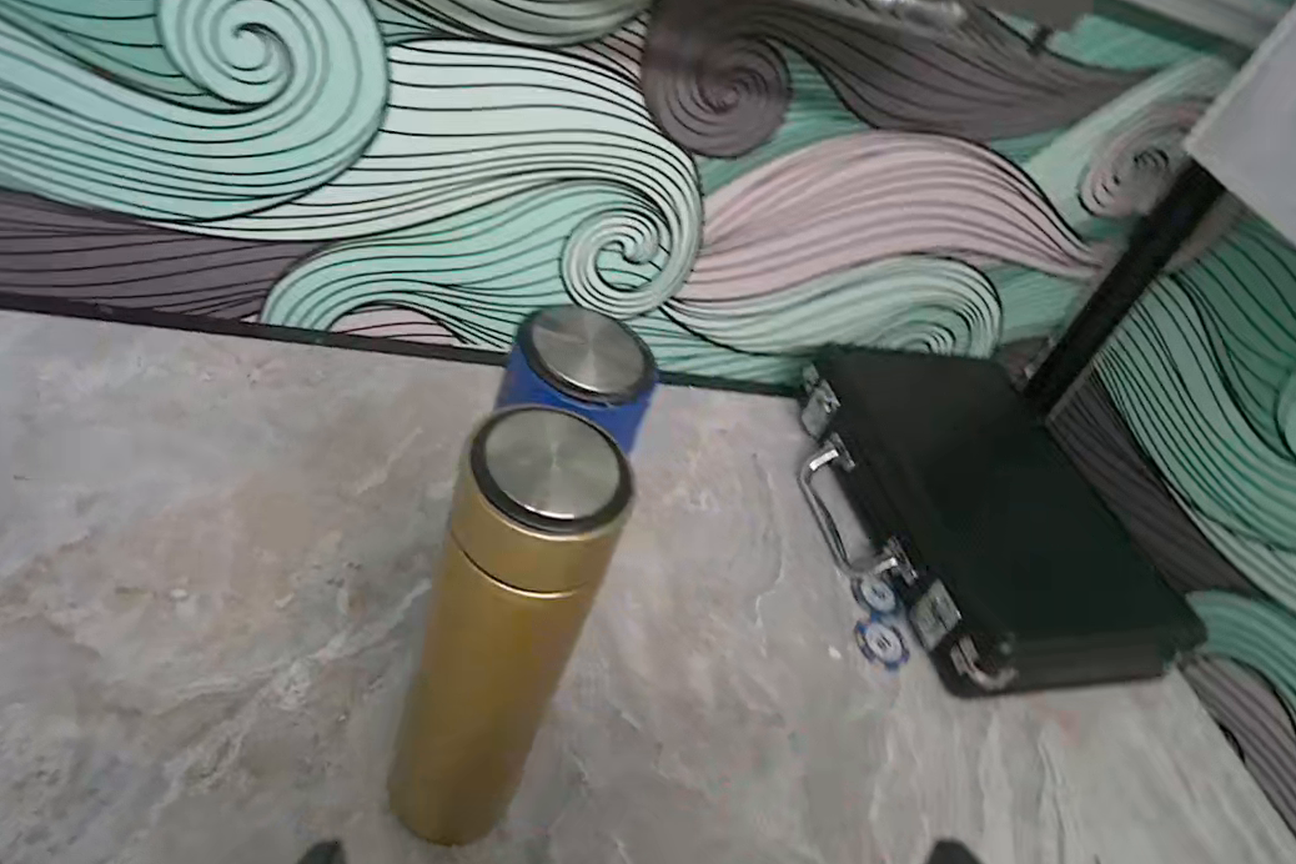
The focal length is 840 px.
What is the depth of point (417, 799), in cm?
39.5
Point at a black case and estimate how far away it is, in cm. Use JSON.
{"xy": [1039, 602], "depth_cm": 58.0}
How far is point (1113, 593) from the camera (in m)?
0.61
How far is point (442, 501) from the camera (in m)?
0.57
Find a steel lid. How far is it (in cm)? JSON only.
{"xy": [547, 461], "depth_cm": 30.0}
